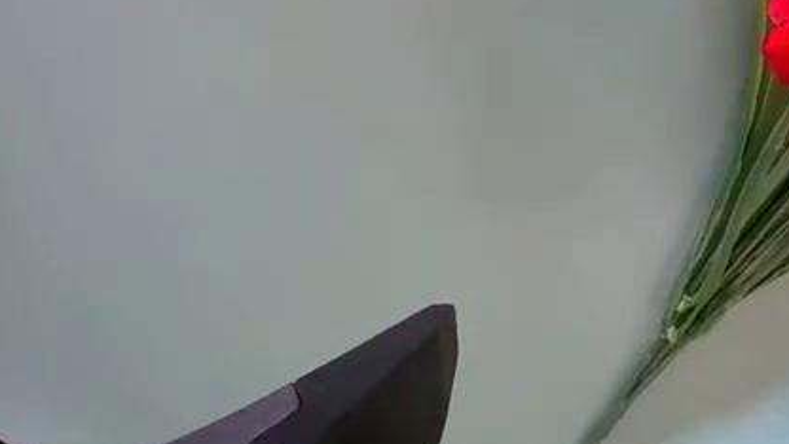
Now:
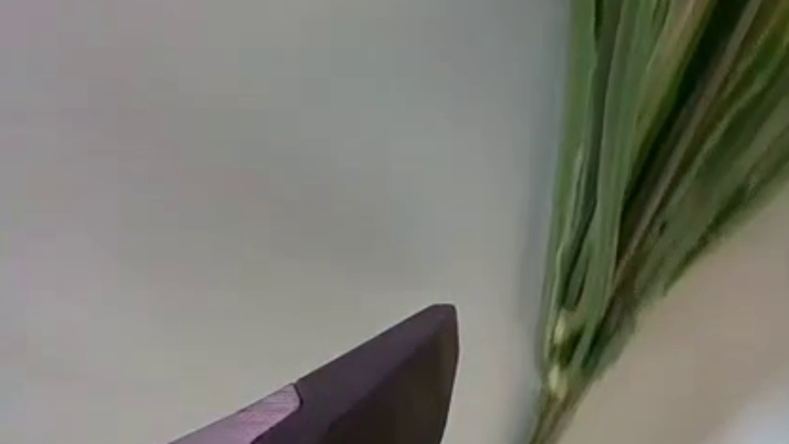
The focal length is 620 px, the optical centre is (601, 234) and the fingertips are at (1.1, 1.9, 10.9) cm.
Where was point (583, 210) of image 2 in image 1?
[713, 242]
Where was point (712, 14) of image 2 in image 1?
out of view
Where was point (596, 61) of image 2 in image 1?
[737, 174]
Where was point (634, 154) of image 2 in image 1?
[744, 223]
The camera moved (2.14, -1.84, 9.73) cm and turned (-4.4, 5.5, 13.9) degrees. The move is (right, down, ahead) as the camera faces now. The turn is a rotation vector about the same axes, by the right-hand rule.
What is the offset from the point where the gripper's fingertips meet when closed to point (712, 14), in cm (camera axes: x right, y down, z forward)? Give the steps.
Same point in image 1: out of view, so can't triangulate
Depth by eye ~ 10.0 cm
Right of the camera = (x - centre x) * depth / focal length = (712 - 601) * 10.0 / 620 = 1.8 cm
Down from the camera = (y - centre y) * depth / focal length = (14 - 234) * 10.0 / 620 = -3.5 cm
From the fingertips = (right, down, depth) - fingertips = (1.8, -3.5, 10.0) - (1.1, 1.9, 10.9) = (0.7, -5.4, -0.9) cm
Would closing now pinch that exact spot? no
